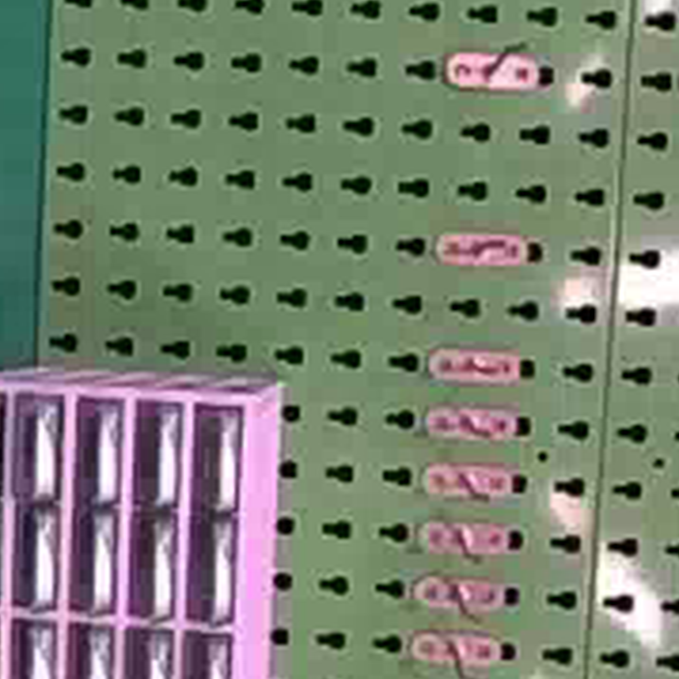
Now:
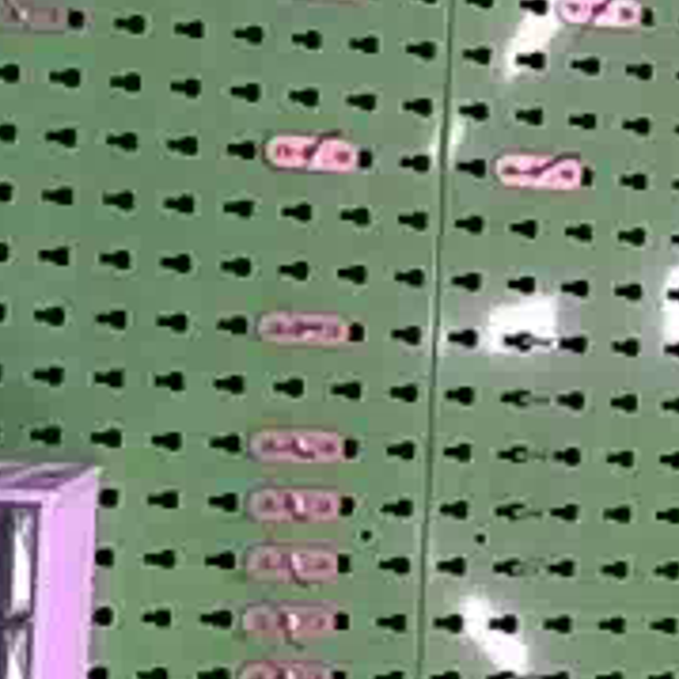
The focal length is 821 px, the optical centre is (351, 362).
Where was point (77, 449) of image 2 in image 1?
[261, 366]
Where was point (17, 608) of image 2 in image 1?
[224, 504]
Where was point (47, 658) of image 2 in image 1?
[245, 556]
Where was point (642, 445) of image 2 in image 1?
out of view
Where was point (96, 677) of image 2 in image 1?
[281, 582]
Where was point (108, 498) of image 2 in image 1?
[289, 414]
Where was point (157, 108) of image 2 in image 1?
[338, 31]
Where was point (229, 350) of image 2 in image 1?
[407, 271]
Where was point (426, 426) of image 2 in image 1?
[604, 348]
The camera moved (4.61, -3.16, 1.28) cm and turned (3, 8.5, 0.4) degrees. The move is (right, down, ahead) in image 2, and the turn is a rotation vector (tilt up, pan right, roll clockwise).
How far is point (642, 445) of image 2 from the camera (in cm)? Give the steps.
Same point in image 1: out of view, so can't triangulate
Depth: about 73.5 cm
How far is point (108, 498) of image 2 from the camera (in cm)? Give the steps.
Same point in image 1: (289, 414)
Lens distortion: small
With the camera's turn undone = (289, 414) rotated by (-3, -8.5, -0.4) degrees = (164, 460)
Shift in x = 164 - 108 = 56 px
Pixels from centre = 164 - 351 = -187 px
Depth = (focal length * move right - pixels from centre * move ahead) / shift = (821 * 4.61 - (-187) * 1.28) / 56 = (3784.81 - (-239.36)) / 56 = 4024.17 / 56 = 71.9 cm
